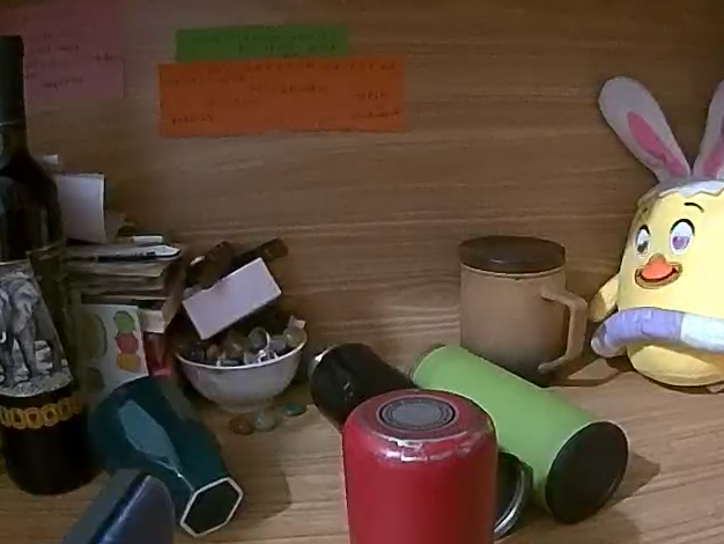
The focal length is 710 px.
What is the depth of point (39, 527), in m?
0.362
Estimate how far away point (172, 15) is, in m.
0.517
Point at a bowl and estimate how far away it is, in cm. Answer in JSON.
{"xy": [239, 389], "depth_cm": 51.0}
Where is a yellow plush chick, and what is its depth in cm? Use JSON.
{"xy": [702, 263], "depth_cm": 53.8}
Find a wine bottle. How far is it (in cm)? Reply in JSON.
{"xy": [8, 200], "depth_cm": 35.5}
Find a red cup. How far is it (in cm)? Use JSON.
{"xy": [420, 456], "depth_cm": 24.6}
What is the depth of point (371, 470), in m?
0.249
